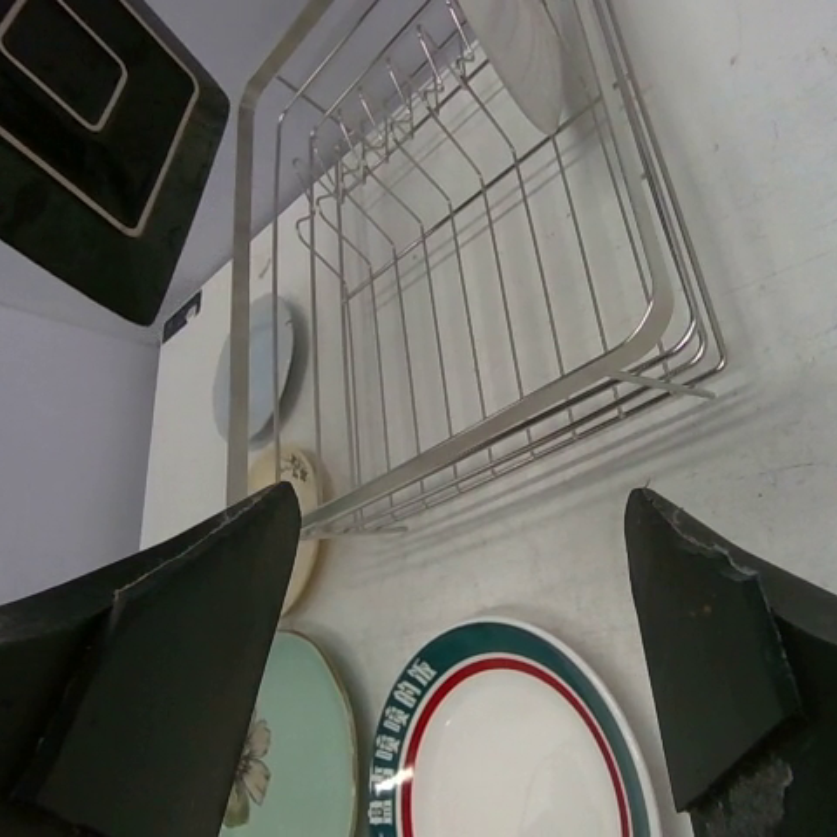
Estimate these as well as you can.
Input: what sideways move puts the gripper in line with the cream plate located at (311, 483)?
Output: 5.6 inches to the left.
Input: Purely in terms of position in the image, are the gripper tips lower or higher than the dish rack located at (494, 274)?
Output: Lower.
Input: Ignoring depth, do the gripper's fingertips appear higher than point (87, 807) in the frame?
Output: Yes.
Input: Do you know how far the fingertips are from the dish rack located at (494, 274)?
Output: 13.5 inches.
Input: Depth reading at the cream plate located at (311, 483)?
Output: 22.2 inches.
